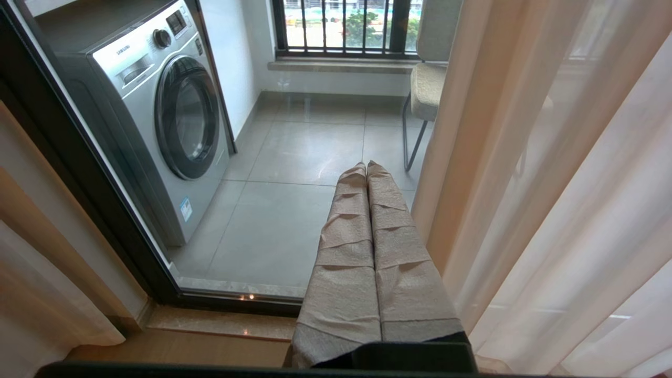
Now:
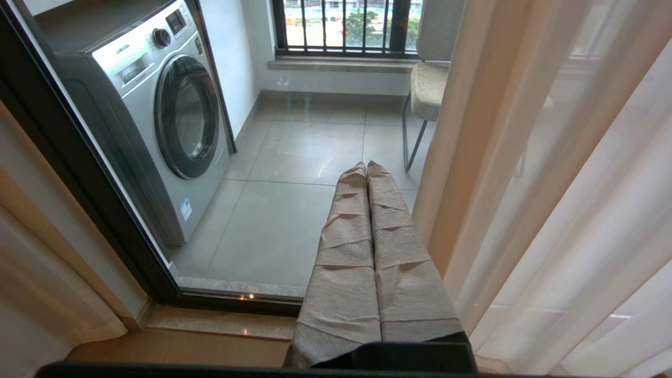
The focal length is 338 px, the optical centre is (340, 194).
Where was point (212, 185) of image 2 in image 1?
[212, 186]
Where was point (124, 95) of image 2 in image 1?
[124, 96]
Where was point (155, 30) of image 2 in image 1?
[156, 31]
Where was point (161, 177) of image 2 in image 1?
[162, 177]
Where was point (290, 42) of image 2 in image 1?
[290, 43]
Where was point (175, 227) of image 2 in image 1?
[175, 228]
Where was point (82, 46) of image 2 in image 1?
[82, 47]
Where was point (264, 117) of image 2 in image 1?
[264, 118]
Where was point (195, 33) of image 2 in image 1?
[195, 34]
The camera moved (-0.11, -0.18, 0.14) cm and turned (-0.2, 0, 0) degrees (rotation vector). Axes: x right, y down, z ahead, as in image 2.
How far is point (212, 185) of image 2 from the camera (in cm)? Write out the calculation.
Same point in image 1: (212, 186)
Lens distortion: small
Corrected for the turn = (212, 186) rotated by (0.2, 0, 0) degrees = (212, 185)
Shift in x = 212 - 212 = 0 px, too small to triangulate
Depth ≈ 149.7 cm
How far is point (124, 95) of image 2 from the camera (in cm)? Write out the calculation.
Same point in image 1: (124, 96)
Lens distortion: small
Corrected for the turn = (124, 96) rotated by (0.2, 0, 0) degrees = (124, 95)
Shift in x = 124 - 124 = 0 px, too small to triangulate
Depth ≈ 93.7 cm
